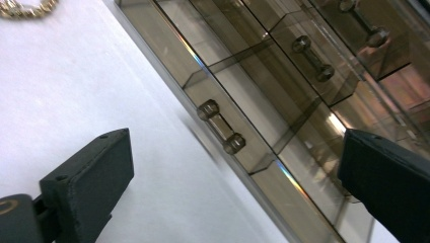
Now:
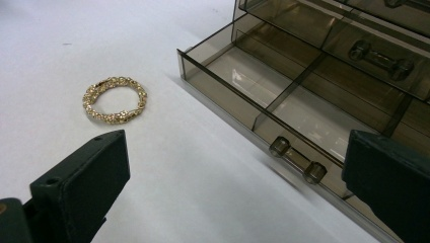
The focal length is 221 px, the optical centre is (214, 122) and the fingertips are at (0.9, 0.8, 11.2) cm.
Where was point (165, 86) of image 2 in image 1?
[90, 2]
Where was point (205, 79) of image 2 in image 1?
[146, 15]
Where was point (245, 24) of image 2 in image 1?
out of view
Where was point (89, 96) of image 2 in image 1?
out of view
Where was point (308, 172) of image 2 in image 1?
[230, 141]
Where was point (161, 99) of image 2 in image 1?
[79, 14]
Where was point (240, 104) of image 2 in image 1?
[178, 57]
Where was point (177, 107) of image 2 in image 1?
[100, 32]
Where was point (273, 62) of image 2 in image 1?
[218, 30]
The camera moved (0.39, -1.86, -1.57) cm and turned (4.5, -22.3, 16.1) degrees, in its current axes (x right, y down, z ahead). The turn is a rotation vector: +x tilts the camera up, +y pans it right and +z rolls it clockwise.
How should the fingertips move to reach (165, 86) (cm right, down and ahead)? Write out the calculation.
In image 1: (90, 2)
Lens distortion: small
Corrected for the turn = (90, 2) rotated by (-4.5, 22.3, -16.1) degrees = (168, 59)
Parallax in y = 59 − 86 = -27 px
Pixels from centre = 59 − 122 = -63 px
Depth = (focal length × move down − pixels from centre × move ahead) / parallax = (221 × (-1.86) − (-63) × (-1.57)) / (-27) = (-411.06 − 98.91) / (-27) = -509.97 / (-27) = 18.9 cm
Right of the camera = (x − centre x) × depth / focal length = (165 − 214) × 18.9 / 221 = -4.2 cm
Down from the camera = (y − centre y) × depth / focal length = (86 − 122) × 18.9 / 221 = -3.1 cm
From the fingertips = (right, down, depth) − fingertips = (-4.2, -3.1, 18.9) − (0.9, 0.8, 11.2) = (-5.1, -3.9, 7.7) cm
Is that point where the fingertips would close? no
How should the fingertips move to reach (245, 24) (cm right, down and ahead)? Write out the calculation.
In image 1: out of view, so can't triangulate
Estimated depth ≈ 19.3 cm
Right of the camera = (x − centre x) × depth / focal length = (245 − 214) × 19.3 / 221 = 2.7 cm
Down from the camera = (y − centre y) × depth / focal length = (24 − 122) × 19.3 / 221 = -8.6 cm
From the fingertips = (right, down, depth) − fingertips = (2.7, -8.6, 19.3) − (0.9, 0.8, 11.2) = (1.8, -9.4, 8.1) cm
Is that point where the fingertips would close? no
